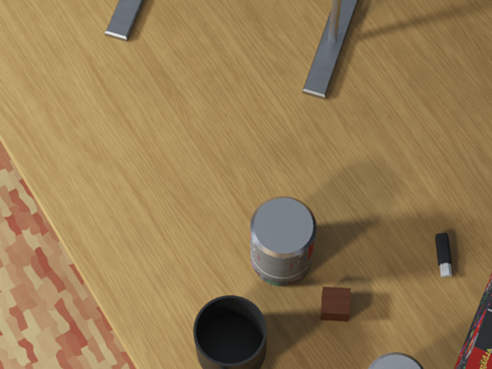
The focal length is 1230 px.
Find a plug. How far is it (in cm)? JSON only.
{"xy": [443, 254], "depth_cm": 145.1}
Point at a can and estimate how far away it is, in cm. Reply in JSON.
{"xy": [282, 241], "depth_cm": 135.6}
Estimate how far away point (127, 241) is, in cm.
147.5
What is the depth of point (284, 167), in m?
1.510
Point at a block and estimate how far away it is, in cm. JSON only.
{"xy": [335, 304], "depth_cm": 141.1}
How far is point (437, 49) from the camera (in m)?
1.572
